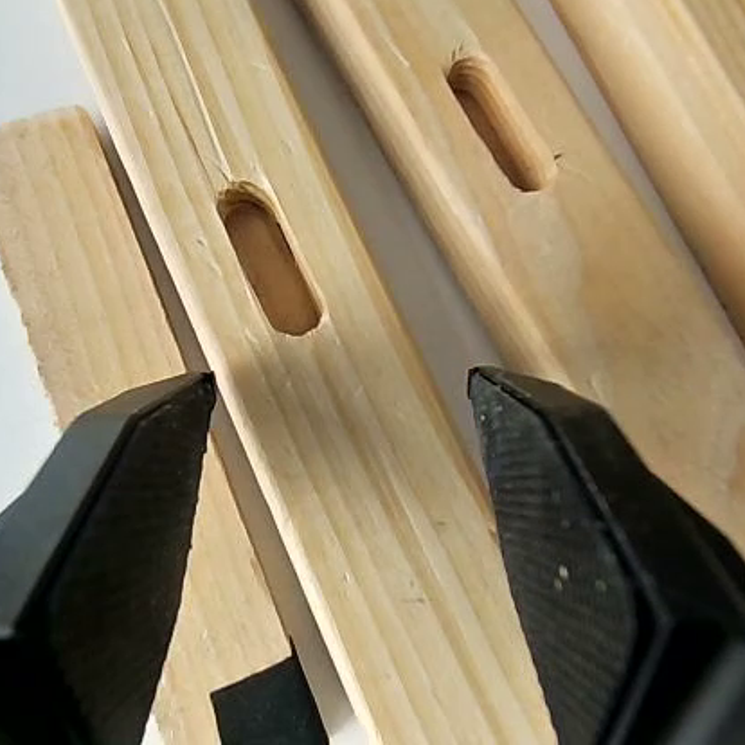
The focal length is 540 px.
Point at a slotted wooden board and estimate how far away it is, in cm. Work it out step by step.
Location: (582, 290)
Edge pixels: (453, 269), (620, 169)
Size in pixels = sqrt((620 - 453)^2 + (269 - 169)^2) = 195 px
Real size ≈ 3.9 cm
Distance from the camera = focal length * real size / size in pixels = 540 * 3.9 / 195 = 10.8 cm
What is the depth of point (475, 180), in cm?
11.0
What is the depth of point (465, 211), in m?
0.11
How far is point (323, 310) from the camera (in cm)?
10.5
